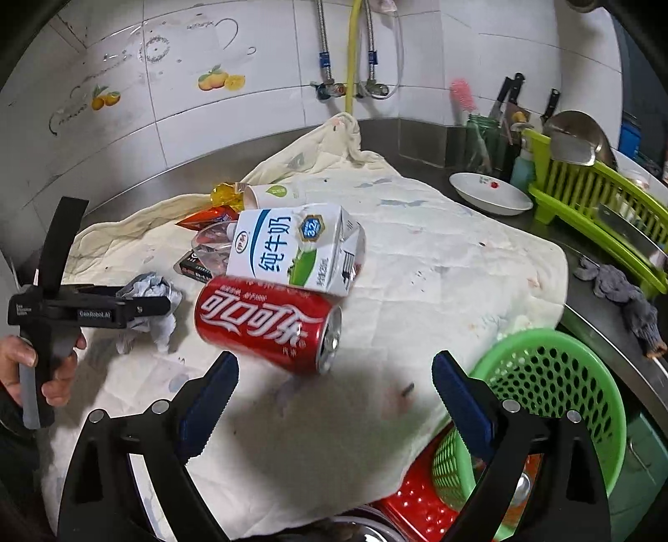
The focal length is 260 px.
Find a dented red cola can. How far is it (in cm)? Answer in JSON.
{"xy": [288, 326], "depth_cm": 16.6}
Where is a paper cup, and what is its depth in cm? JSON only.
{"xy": [263, 196], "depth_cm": 34.3}
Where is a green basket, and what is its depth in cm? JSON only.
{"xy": [543, 369], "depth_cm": 26.2}
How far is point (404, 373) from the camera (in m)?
0.198
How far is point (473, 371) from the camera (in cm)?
22.4
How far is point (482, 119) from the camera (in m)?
0.489
